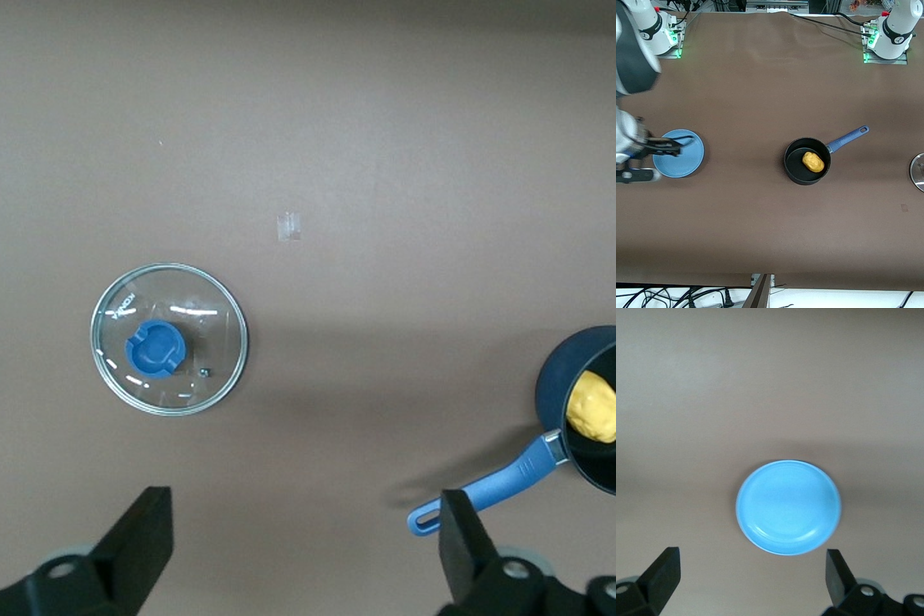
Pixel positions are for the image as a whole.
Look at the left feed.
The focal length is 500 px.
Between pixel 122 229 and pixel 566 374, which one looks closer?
pixel 566 374

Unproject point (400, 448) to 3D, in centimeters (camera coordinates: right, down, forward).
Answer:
(10.7, 16.2, 56.5)

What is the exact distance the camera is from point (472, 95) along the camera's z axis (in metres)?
0.515

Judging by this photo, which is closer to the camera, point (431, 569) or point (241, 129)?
point (241, 129)

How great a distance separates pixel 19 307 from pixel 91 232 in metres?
0.119

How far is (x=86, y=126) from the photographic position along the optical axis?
1.768ft

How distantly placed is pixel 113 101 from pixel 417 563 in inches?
24.54

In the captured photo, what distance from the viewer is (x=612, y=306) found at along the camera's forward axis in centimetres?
53.3

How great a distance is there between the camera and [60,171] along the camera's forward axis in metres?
0.546

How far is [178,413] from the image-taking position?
0.569m

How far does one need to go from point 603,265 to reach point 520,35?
26.0 centimetres

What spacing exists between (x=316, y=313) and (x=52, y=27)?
402 mm

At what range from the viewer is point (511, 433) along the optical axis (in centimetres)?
55.7

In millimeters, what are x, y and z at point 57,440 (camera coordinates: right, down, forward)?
(-287, 153, 584)

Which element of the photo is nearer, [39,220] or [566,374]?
[566,374]

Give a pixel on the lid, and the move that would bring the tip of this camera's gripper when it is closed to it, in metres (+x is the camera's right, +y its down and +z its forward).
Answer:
(168,341), offset (-0.140, -0.031, 0.349)

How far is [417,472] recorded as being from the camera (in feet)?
1.862

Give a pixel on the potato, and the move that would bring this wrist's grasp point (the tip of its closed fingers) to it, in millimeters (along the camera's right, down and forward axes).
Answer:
(595,408), offset (298, 40, 329)

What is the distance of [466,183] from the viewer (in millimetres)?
526
